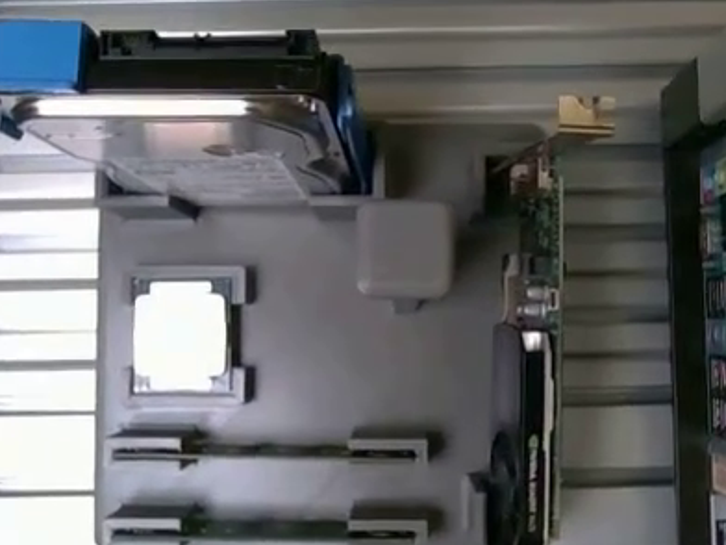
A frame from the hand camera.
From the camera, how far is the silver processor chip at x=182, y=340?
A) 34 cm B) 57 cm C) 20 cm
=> A
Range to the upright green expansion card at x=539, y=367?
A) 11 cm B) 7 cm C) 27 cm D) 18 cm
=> C
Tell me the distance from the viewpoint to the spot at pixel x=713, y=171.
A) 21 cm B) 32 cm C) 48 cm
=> B
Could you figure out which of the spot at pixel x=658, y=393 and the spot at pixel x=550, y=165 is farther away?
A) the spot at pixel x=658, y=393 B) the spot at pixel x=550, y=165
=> A
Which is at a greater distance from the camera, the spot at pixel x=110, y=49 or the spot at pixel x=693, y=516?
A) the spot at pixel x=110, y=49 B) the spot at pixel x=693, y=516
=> B
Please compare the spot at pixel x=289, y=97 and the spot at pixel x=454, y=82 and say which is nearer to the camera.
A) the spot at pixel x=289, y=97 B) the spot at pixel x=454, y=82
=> A
